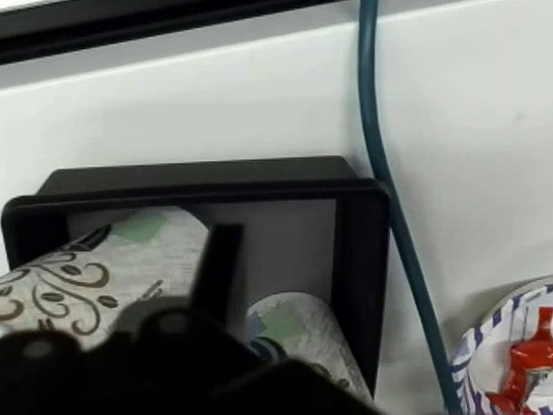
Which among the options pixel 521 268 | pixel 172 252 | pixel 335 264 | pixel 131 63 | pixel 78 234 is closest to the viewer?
pixel 172 252

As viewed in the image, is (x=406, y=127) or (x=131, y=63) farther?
(x=406, y=127)

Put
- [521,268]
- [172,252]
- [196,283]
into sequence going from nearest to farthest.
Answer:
[196,283] < [172,252] < [521,268]

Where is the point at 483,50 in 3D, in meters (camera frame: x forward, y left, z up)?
(0.374, -0.105, 0.080)

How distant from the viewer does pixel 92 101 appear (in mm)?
366

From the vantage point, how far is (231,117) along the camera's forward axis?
14.85 inches

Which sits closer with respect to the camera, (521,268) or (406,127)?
(406,127)

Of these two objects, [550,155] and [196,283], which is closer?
[196,283]

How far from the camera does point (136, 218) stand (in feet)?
1.14

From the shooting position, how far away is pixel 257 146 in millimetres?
386

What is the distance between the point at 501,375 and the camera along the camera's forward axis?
47.3 centimetres

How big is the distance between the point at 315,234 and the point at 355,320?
1.98 inches

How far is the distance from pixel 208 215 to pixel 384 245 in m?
0.09

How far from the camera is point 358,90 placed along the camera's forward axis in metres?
0.37

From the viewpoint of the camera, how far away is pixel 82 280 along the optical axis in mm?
302

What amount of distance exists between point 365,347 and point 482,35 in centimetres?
17.1

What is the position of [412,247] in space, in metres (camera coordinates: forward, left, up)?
(0.394, -0.072, -0.021)

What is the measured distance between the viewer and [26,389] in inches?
3.98

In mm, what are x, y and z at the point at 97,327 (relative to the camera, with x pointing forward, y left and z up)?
(292, 68, -45)

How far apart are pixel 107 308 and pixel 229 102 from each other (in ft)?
0.41

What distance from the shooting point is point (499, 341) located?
1.510 ft

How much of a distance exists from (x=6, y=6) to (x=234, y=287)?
1.020ft

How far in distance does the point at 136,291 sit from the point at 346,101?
0.14 metres
